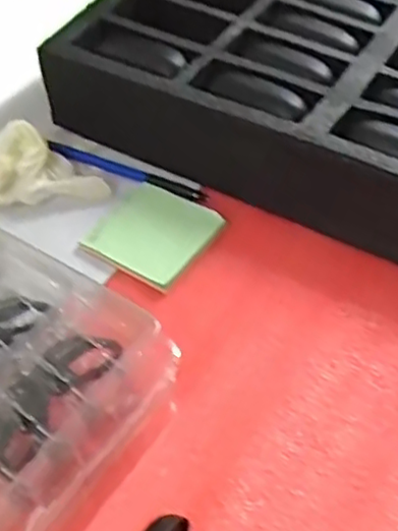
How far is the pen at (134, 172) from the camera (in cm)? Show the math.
Edge pixels: (48, 145), (206, 198)
Physical span across the line of sight ≈ 12.9 cm
Span in pixels = sqrt((206 - 48)^2 + (198 - 145)^2) = 167 px
Focal length ≈ 690 px
Depth = focal length * physical span / span in pixels = 690 * 12.9 / 167 = 53.3 cm
